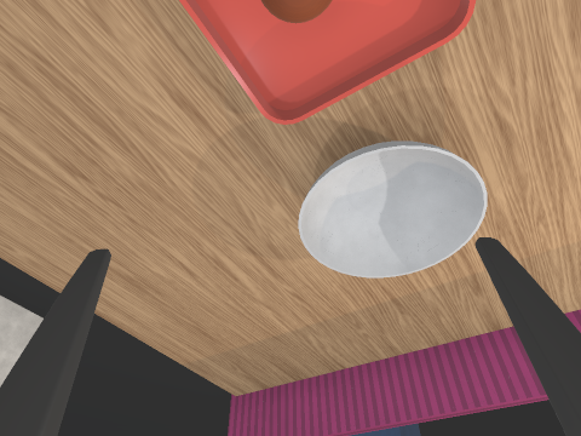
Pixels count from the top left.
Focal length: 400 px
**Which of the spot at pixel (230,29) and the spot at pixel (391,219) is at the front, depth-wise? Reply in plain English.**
The spot at pixel (230,29) is closest.

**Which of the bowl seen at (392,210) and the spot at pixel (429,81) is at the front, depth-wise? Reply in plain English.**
The spot at pixel (429,81) is closest.

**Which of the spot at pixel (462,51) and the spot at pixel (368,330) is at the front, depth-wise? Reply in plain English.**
The spot at pixel (462,51) is closest.

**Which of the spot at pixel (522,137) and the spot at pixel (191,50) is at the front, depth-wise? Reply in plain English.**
The spot at pixel (191,50) is closest.

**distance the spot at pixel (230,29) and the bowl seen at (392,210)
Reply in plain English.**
Around 256mm, point to point.

